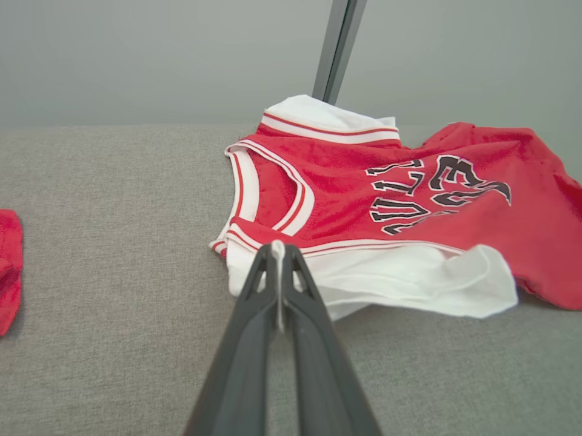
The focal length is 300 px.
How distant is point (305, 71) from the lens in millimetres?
589

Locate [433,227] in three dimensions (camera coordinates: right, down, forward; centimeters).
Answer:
(11.9, 0.9, 25.3)

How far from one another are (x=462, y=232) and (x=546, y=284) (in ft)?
0.27

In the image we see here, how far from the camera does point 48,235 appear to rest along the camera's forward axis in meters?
0.22

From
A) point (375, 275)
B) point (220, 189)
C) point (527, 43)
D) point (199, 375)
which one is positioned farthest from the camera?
point (527, 43)

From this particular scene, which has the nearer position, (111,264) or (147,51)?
(111,264)

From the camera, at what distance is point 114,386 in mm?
165

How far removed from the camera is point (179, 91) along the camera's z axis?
0.55m

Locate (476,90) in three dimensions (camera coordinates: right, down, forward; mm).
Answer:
(449, -309, 718)

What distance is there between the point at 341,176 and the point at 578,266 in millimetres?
238

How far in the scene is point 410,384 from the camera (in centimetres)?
19.2

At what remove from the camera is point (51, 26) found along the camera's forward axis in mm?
420

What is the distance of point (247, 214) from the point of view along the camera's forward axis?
0.25 meters

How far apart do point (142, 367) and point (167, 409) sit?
0.089 ft

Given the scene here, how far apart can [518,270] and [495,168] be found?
156 millimetres

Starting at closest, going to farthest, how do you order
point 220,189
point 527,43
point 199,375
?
point 199,375
point 220,189
point 527,43

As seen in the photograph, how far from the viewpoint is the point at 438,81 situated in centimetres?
68.2

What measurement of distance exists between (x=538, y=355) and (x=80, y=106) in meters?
0.71

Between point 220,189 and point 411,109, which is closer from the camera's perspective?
point 220,189

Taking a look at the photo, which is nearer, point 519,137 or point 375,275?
point 375,275

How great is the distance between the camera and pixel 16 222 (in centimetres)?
21.5

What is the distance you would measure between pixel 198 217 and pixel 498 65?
779mm

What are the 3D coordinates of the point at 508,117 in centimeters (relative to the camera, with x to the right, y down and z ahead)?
(59.2, -27.5, 80.8)
